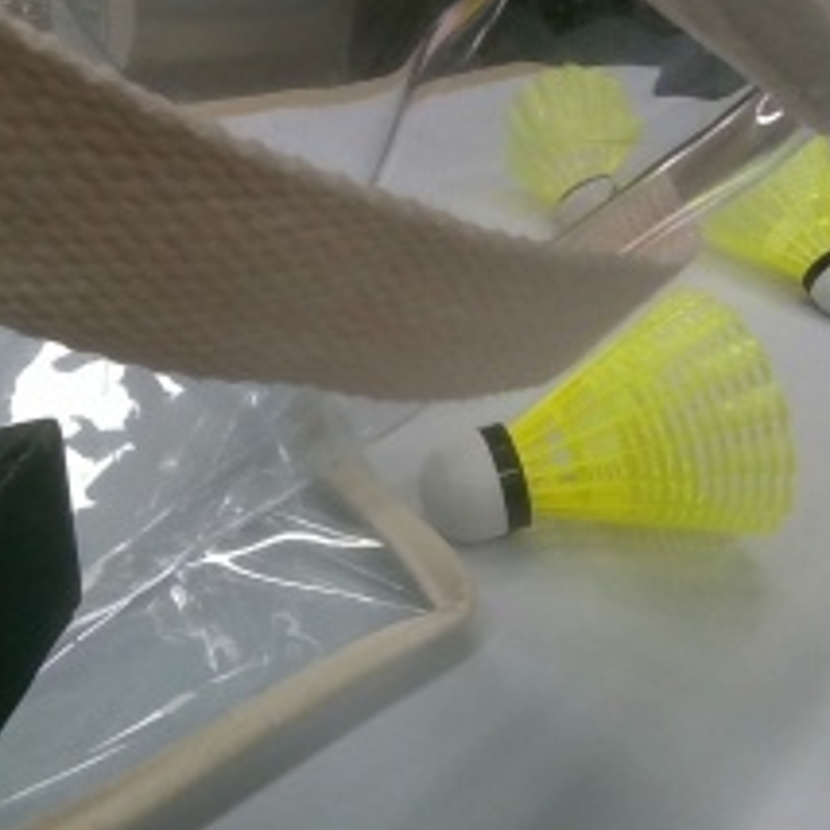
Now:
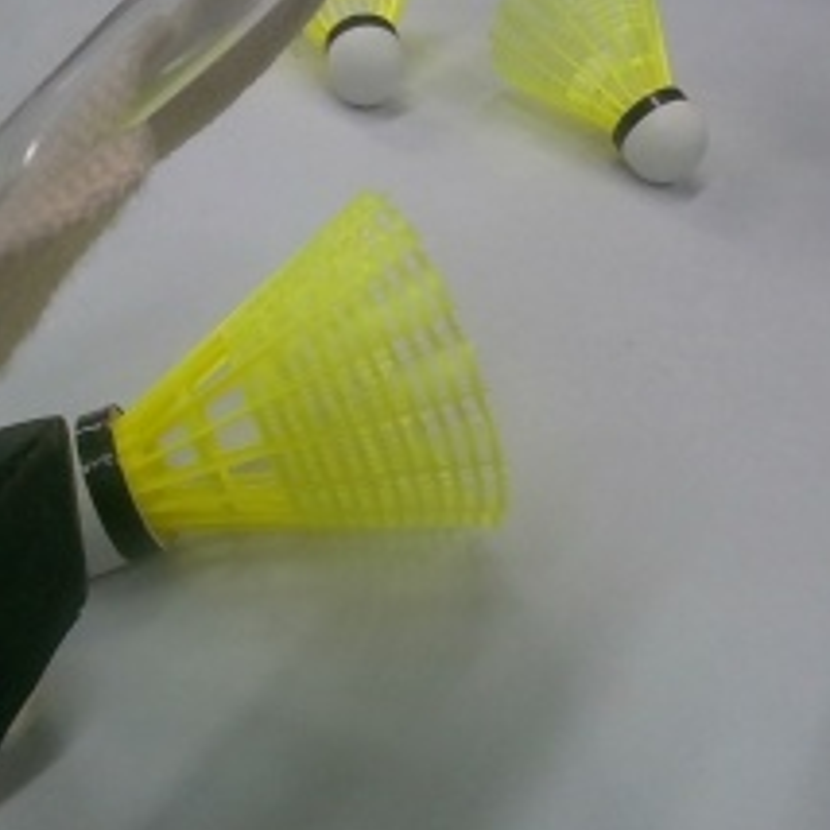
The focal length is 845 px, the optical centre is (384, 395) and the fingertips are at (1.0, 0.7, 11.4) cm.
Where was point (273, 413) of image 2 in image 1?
[630, 426]
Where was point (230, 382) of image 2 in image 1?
[596, 405]
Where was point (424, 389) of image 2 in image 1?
[744, 413]
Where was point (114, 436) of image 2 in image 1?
[512, 438]
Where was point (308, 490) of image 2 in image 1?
[648, 483]
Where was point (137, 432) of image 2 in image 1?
[527, 437]
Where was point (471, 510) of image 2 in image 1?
[761, 507]
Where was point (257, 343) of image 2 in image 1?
[615, 381]
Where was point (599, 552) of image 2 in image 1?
out of view
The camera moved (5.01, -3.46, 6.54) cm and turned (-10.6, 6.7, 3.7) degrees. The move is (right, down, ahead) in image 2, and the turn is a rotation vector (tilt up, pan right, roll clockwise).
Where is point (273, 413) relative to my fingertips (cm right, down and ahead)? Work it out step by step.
Same point in image 1: (630, 426)
Lens distortion: small
Without the rotation = (630, 426) rotated by (10.6, -6.7, -3.7) degrees = (524, 257)
Shift in x = 524 - 273 = 251 px
Pixels from centre = 524 - 384 = 140 px
Depth = (focal length * move right - pixels from centre * move ahead) / shift = (845 * 5.01 - 140 * 6.54) / 251 = (4233.45 - 915.6) / 251 = 3317.85 / 251 = 13.2 cm
Right of the camera = (x - centre x) * depth / focal length = (273 - 384) * 13.2 / 845 = -1.7 cm
Down from the camera = (y - centre y) * depth / focal length = (413 - 395) * 13.2 / 845 = 0.3 cm
Offset = (right, down, depth) - fingertips = (-1.7, 0.3, 13.2) - (1.0, 0.7, 11.4) = (-2.7, -0.4, 1.8) cm
Would closing now pinch that exact spot? no
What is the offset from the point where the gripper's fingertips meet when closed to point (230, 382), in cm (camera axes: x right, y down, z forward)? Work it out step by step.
Same point in image 1: (596, 405)
Lens distortion: small
Without the rotation = (596, 405) rotated by (10.6, -6.7, -3.7) degrees = (491, 238)
Shift in x = 491 - 230 = 261 px
Pixels from centre = 491 - 384 = 107 px
Depth = (focal length * move right - pixels from centre * move ahead) / shift = (845 * 5.01 - 107 * 6.54) / 261 = (4233.45 - 699.78) / 261 = 3533.67 / 261 = 13.5 cm
Right of the camera = (x - centre x) * depth / focal length = (230 - 384) * 13.5 / 845 = -2.5 cm
Down from the camera = (y - centre y) * depth / focal length = (382 - 395) * 13.5 / 845 = -0.2 cm
Offset = (right, down, depth) - fingertips = (-2.5, -0.2, 13.5) - (1.0, 0.7, 11.4) = (-3.5, -0.9, 2.1) cm
Would closing now pinch that exact spot? no
